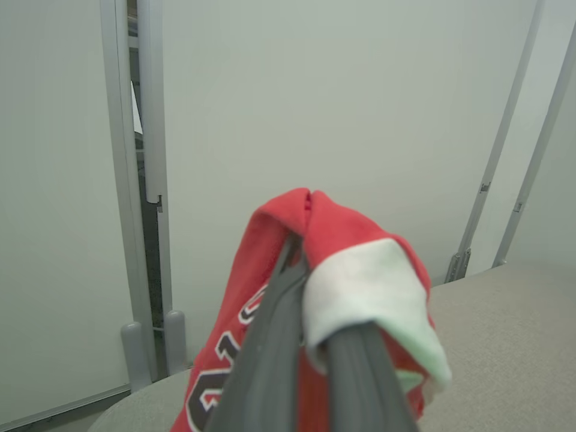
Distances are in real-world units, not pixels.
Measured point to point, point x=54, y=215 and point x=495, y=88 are 111cm apart.
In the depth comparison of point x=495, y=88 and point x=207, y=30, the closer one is point x=207, y=30.
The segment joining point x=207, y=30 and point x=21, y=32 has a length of 24cm.
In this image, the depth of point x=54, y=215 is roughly 48cm.
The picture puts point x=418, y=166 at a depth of 80cm.
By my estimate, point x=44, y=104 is 42cm from the camera.
